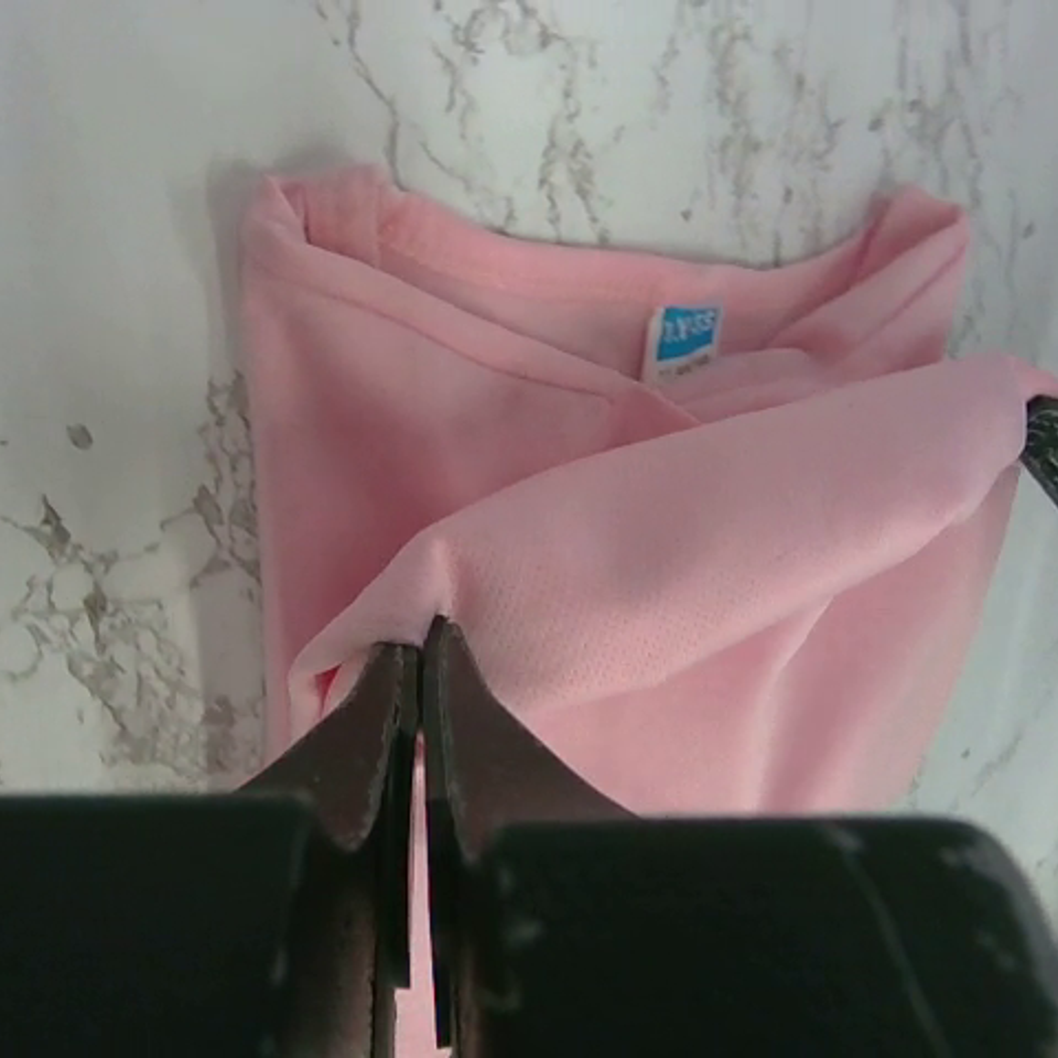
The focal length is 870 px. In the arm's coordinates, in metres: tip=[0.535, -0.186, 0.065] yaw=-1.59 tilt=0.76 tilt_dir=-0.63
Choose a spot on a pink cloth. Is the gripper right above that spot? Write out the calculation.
Pink cloth: at (715, 574)
Spot straight below the gripper: (322, 566)
Gap right in the picture: about 0.058 m
Gap up in the picture: about 0.005 m
Picture right, in the arm's axes = (cos(yaw), sin(yaw)) = (cos(-1.59), sin(-1.59)) = (-0.019, -1.000)
Picture up, in the arm's axes = (-sin(yaw), cos(yaw)) = (1.000, -0.019)
Move = gap right * picture right + gap up * picture up = 0.058 * (-0.019, -1.000) + 0.005 * (1.000, -0.019) = (0.004, -0.058) m
New position = tip + move = (0.535, -0.186) + (0.004, -0.058) = (0.539, -0.244) m
Length of the move = sqrt(0.004^2 + (-0.058)^2) = 0.058 m
Lined up (within 0.02 m)? 0.058 >= 0.02, so no
